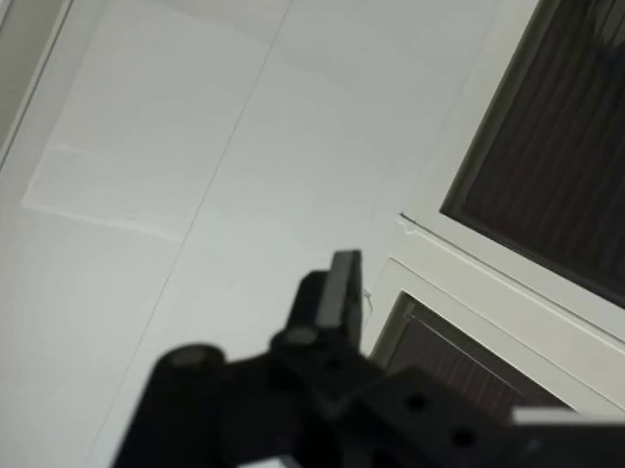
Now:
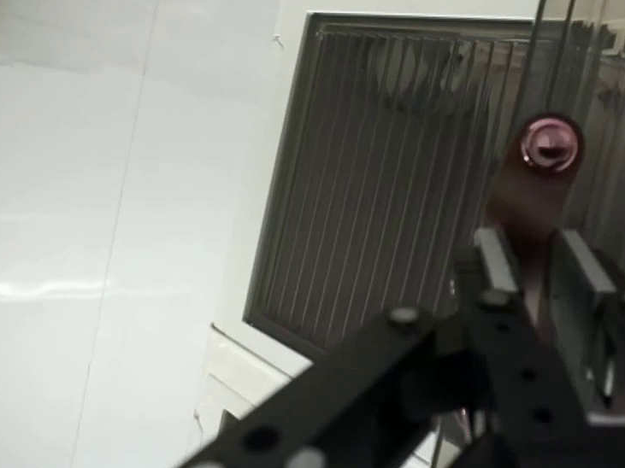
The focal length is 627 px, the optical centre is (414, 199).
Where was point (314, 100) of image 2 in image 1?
[559, 21]
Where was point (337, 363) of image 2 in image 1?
on the gripper
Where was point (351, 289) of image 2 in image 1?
[573, 193]
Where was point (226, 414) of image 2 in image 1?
[403, 296]
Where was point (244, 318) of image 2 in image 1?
[442, 211]
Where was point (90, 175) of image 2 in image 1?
[205, 105]
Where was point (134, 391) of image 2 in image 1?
[209, 312]
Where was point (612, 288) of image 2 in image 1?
on the gripper
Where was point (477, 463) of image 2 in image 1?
on the gripper
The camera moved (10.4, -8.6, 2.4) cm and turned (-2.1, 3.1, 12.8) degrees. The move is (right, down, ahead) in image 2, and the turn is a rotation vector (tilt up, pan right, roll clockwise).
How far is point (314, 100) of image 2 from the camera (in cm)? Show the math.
Match in image 1: (559, 21)
Lens distortion: small
Without the rotation = (559, 21) rotated by (2.1, -3.1, -12.8) degrees = (480, -26)
Parallax in x = 480 - 314 = 166 px
Pixels from centre = 480 - 414 = 66 px
Depth = (focal length * move right - pixels from centre * move ahead) / parallax = (627 * 10.4 - 66 * 2.4) / 166 = (6520.8 - 158.4) / 166 = 6362.4 / 166 = 38.3 cm
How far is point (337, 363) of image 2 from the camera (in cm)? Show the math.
Match in image 1: it moves with the camera, so can't triangulate
Estimated depth: about 10.7 cm
